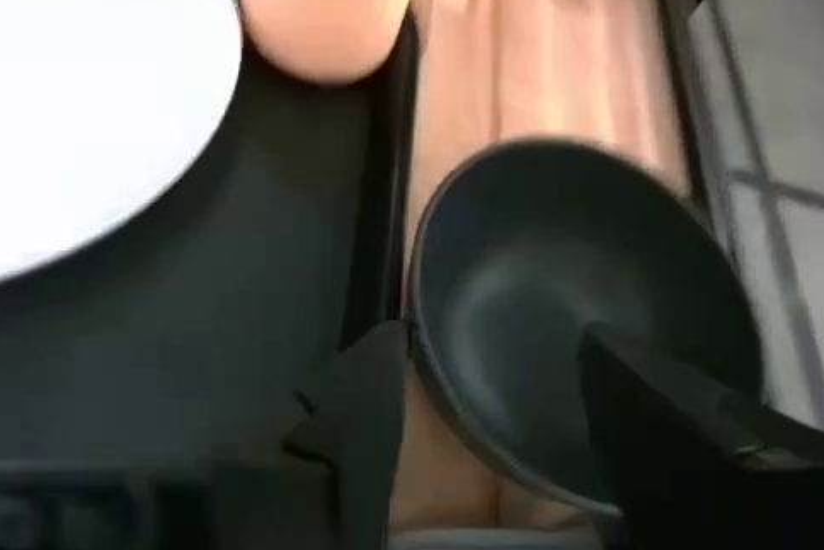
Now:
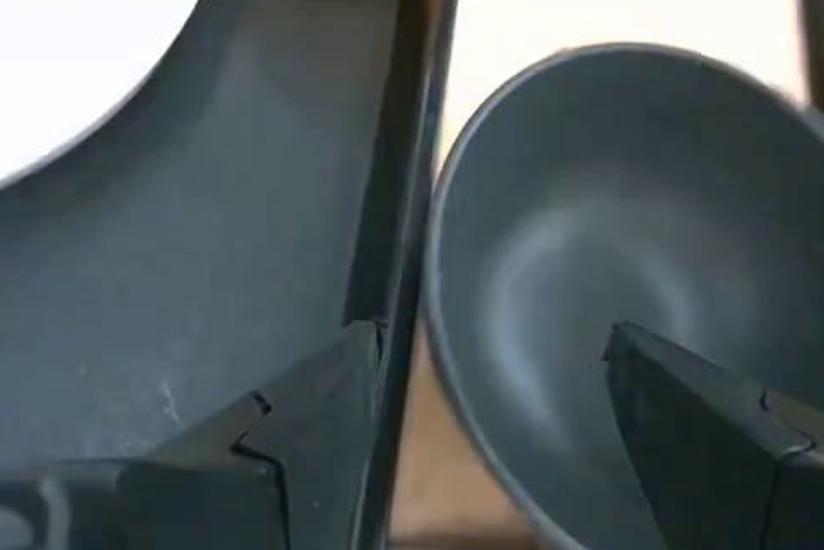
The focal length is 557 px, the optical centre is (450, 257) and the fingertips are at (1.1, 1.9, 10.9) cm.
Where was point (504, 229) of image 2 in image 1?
[461, 274]
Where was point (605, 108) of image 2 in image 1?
[533, 184]
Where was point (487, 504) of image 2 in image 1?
[458, 487]
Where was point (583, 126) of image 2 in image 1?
[517, 197]
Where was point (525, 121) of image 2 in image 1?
[475, 193]
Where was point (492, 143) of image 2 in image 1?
[452, 211]
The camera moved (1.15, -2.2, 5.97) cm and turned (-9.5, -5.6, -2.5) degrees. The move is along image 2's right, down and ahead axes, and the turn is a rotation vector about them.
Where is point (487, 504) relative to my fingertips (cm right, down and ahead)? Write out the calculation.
Same point in image 1: (458, 487)
Lens distortion: small
Without the rotation = (458, 487) rotated by (9.5, 5.6, 2.5) degrees = (503, 387)
Parallax in y = 387 − 504 = -117 px
Pixels from centre = 387 − 257 = 130 px
Depth = (focal length × move down − pixels from centre × move ahead) ÷ parallax = (557 × (-2.2) − 130 × 5.97) ÷ (-117) = (-1225.4 − 776.1) ÷ (-117) = -2001.5 ÷ (-117) = 17.1 cm
Right of the camera = (x − centre x) × depth ÷ focal length = (487 − 450) × 17.1 ÷ 557 = 1.1 cm
Down from the camera = (y − centre y) × depth ÷ focal length = (504 − 257) × 17.1 ÷ 557 = 7.6 cm
From the fingertips = (right, down, depth) − fingertips = (1.1, 7.6, 17.1) − (1.1, 1.9, 10.9) = (0.0, 5.7, 6.2) cm
Between the fingers? no
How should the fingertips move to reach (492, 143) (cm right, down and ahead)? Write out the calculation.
Same point in image 1: (452, 211)
Lens distortion: small, but the shift is too small to rely on once the turn is undone
Estimated depth ≈ 15.5 cm
Right of the camera = (x − centre x) × depth ÷ focal length = (492 − 450) × 15.5 ÷ 557 = 1.2 cm
Down from the camera = (y − centre y) × depth ÷ focal length = (143 − 257) × 15.5 ÷ 557 = -3.2 cm
From the fingertips = (right, down, depth) − fingertips = (1.2, -3.2, 15.5) − (1.1, 1.9, 10.9) = (0.1, -5.1, 4.6) cm
Between the fingers? no
